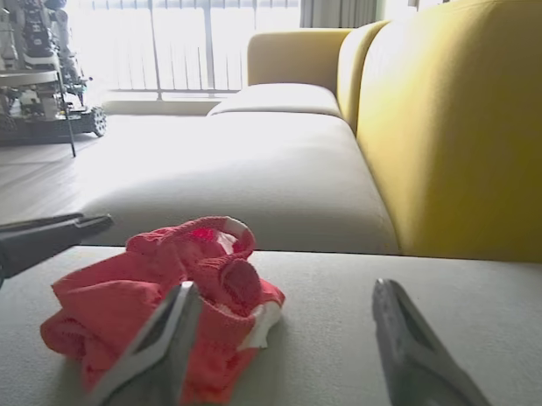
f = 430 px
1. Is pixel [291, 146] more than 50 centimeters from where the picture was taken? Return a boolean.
True
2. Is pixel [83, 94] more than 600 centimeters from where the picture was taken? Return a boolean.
False
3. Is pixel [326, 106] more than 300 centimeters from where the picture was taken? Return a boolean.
False
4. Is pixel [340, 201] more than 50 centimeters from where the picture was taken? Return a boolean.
True
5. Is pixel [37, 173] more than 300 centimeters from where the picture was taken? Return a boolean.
False
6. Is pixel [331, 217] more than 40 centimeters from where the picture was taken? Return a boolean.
True
